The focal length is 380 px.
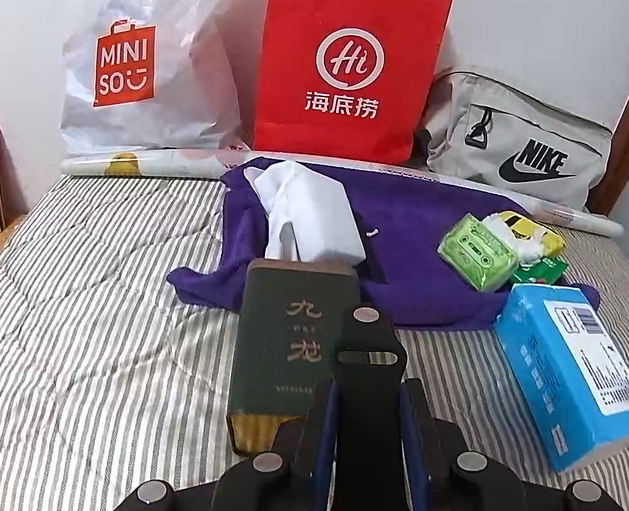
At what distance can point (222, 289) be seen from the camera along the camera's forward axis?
287mm

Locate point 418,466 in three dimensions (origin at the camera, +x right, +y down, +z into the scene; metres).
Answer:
(0.023, 0.049, 0.076)

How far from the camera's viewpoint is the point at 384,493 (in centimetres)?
9.6

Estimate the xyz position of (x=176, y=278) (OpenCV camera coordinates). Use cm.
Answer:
(-11.1, 1.6, 28.9)

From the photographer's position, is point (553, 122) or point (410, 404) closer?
point (410, 404)

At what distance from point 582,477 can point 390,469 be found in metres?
0.239

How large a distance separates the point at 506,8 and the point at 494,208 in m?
0.363

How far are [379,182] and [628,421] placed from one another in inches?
14.61

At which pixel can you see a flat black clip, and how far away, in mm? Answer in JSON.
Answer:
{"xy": [369, 352], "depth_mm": 132}

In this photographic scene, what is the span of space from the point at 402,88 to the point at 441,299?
1.019ft

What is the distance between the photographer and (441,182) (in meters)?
0.472

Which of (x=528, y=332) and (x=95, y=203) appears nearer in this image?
(x=528, y=332)

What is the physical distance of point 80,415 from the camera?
21.2 centimetres

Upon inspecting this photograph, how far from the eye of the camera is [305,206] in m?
0.313

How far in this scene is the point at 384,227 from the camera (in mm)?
420

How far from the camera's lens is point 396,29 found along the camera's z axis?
16.32 inches

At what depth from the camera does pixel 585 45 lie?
49.5 centimetres

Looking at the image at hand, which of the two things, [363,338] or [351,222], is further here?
[351,222]
